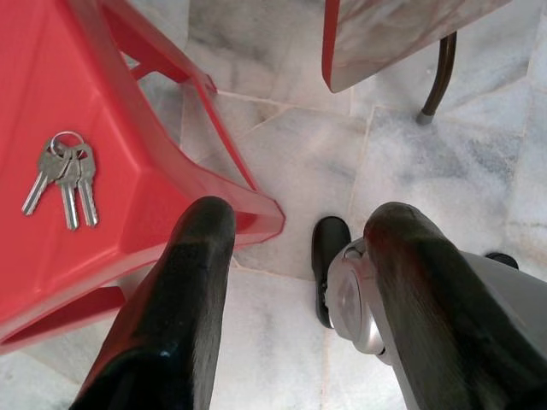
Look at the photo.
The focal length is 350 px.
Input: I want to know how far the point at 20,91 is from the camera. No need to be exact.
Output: 0.21 m
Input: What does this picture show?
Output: A top-down view past two black gripper fingers shows a bunch of keys on a red plastic stool, with a pale marble-look floor, part of a table and some grey and black equipment nearby.
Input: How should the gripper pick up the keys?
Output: Pinch the ring or one key's head gently from above and lift slowly so the bunch doesn't slip.
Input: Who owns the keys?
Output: Can't tell from the photo.
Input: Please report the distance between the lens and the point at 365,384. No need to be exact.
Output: 0.62 m
